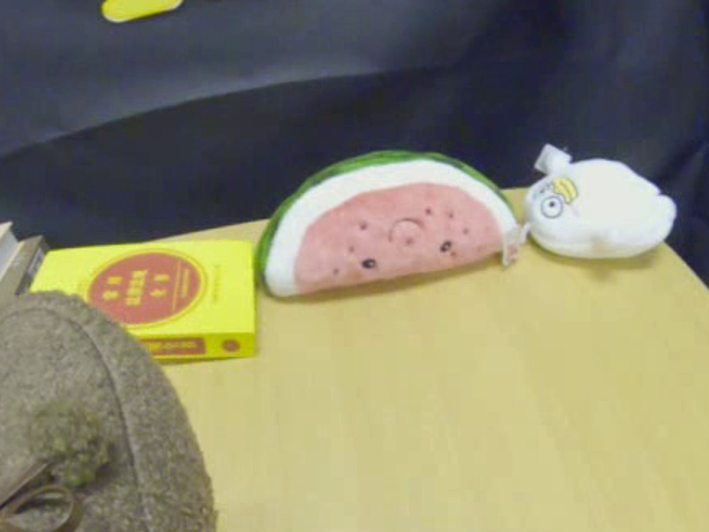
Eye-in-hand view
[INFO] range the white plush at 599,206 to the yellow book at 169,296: 20 inches
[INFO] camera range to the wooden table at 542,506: 14 inches
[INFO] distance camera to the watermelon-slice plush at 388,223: 22 inches
